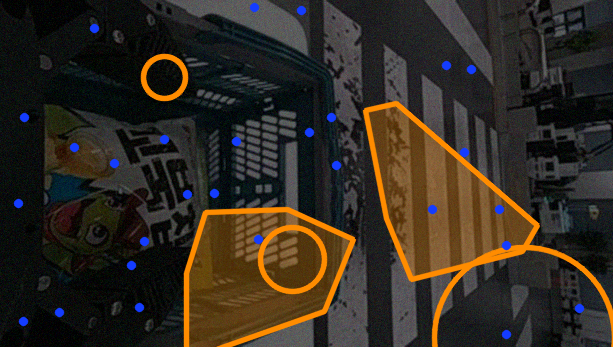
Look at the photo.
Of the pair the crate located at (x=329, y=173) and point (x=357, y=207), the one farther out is point (x=357, y=207).
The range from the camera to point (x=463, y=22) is 426.7 cm.
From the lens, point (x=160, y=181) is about 27.4 cm away.
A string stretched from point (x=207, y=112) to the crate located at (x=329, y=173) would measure 19.5 cm.
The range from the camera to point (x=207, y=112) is 41.4 cm.
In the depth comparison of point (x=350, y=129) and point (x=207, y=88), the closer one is point (x=207, y=88).
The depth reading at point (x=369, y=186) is 206.9 cm.
